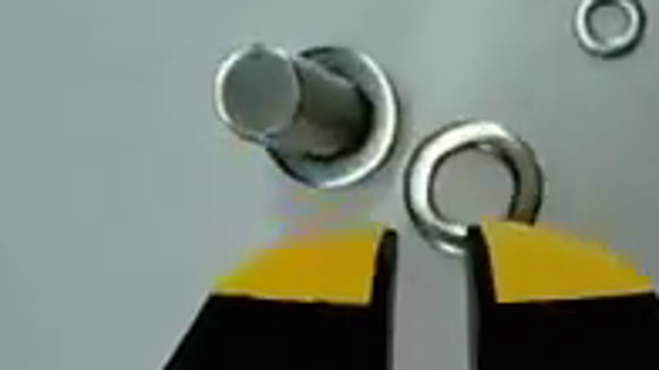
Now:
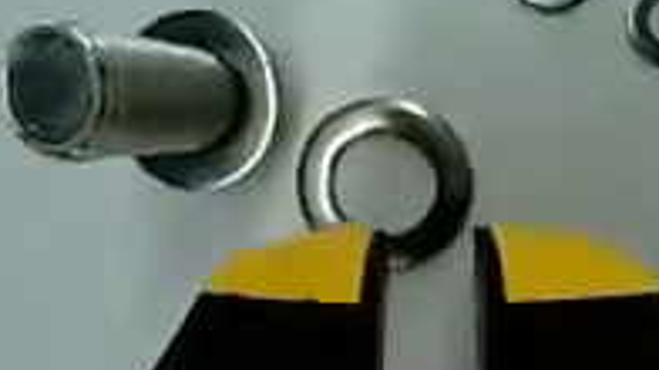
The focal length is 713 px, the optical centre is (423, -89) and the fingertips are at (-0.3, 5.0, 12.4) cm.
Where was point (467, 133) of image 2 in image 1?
[539, 151]
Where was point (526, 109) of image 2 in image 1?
[583, 131]
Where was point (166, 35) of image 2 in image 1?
[316, 62]
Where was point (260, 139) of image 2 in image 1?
[380, 147]
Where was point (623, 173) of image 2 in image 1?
out of view
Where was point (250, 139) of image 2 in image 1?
[372, 147]
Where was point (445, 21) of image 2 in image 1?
[524, 62]
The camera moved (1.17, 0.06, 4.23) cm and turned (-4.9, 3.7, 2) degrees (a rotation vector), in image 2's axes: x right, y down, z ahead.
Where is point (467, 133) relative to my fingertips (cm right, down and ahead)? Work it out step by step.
Same point in image 1: (539, 151)
Lens distortion: too large to triangulate
Estimated depth ≈ 14.2 cm
Right of the camera ≈ 0.9 cm
Down from the camera ≈ 4.6 cm
Offset = (right, down, depth) - fingertips = (0.9, 4.6, 14.2) - (-0.3, 5.0, 12.4) = (1.2, -0.4, 1.8) cm
Would the fingertips close on that exact spot? no
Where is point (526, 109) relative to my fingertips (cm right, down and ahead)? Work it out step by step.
Same point in image 1: (583, 131)
Lens distortion: too large to triangulate
Estimated depth ≈ 14.3 cm
Right of the camera = (x - centre x) × depth / focal length = (526 - 423) × 14.3 / 713 = 2.1 cm
Down from the camera = (y - centre y) × depth / focal length = (109 - (-89)) × 14.3 / 713 = 4.0 cm
Offset = (right, down, depth) - fingertips = (2.1, 4.0, 14.3) - (-0.3, 5.0, 12.4) = (2.4, -1.0, 1.9) cm
Would the fingertips close on that exact spot? no
